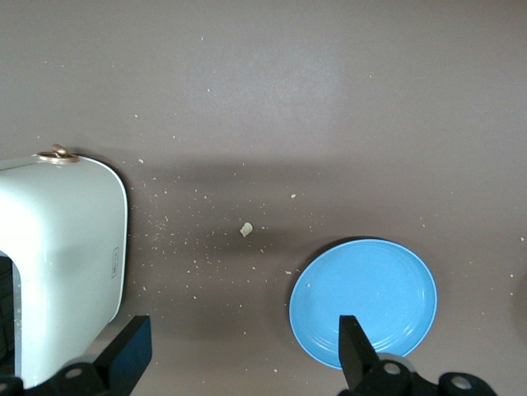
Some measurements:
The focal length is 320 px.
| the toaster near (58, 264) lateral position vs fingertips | Left 17 centimetres |
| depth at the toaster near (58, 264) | 27 centimetres |
